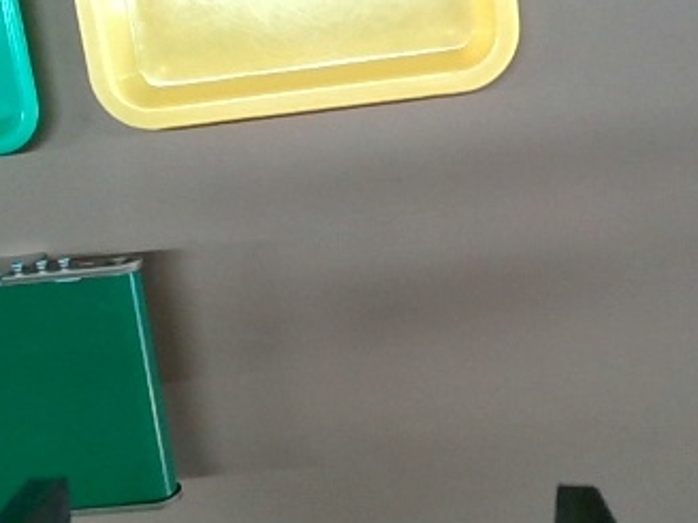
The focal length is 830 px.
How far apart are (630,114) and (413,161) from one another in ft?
0.47

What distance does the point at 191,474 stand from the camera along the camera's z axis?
0.61 meters

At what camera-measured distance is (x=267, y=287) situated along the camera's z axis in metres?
0.57

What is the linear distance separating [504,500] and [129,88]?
0.38m

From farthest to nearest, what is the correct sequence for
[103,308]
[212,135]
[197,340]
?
[197,340]
[212,135]
[103,308]

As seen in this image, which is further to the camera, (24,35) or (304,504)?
(304,504)

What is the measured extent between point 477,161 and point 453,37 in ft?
0.27

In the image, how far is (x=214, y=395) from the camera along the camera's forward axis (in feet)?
1.94

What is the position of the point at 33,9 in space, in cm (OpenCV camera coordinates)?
(-20.3, -16.2, 52.5)

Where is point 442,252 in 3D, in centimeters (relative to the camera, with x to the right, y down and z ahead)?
(6.3, -0.6, 55.2)

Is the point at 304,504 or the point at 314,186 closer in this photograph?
the point at 314,186

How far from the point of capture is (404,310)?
1.853 feet

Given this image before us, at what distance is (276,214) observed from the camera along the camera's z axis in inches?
21.72

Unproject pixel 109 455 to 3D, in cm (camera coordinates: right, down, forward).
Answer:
(-15.0, 12.1, 53.2)

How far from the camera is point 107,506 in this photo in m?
0.54

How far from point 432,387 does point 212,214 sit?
192 millimetres

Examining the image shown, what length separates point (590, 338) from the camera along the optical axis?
1.845ft

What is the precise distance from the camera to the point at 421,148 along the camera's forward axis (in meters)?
0.53

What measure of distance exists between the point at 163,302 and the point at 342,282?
0.12 meters

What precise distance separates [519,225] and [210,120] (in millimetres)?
212

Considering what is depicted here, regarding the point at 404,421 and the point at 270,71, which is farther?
the point at 404,421

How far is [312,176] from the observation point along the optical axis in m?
0.54

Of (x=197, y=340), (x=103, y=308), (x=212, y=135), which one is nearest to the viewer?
(x=103, y=308)
